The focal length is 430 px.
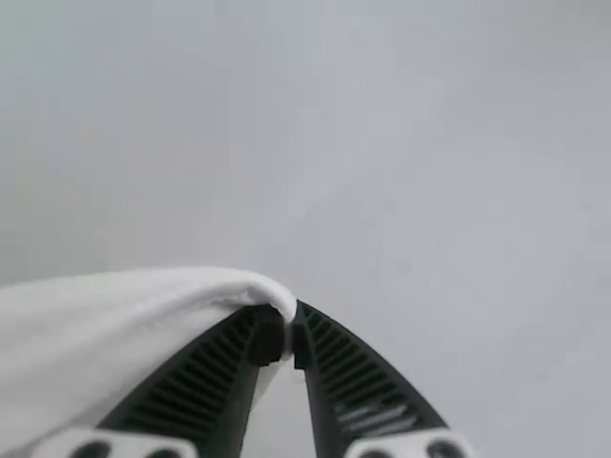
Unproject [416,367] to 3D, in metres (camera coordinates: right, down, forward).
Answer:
(0.069, 0.094, 0.292)

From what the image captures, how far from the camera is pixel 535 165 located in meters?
0.321

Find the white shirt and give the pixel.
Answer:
(115, 325)

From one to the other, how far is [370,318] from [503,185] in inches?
5.46

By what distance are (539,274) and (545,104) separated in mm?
129

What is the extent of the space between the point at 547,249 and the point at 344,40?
211 mm

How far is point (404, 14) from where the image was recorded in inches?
12.47

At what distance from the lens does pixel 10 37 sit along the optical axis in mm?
268

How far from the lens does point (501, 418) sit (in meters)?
0.300

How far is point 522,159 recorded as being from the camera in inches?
12.61

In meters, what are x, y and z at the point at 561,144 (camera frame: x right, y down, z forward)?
(0.187, -0.065, 0.327)

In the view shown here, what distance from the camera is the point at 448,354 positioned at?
0.297 metres

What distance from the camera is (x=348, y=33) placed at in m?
0.306

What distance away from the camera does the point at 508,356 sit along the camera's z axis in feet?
0.999

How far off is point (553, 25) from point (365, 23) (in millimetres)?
155
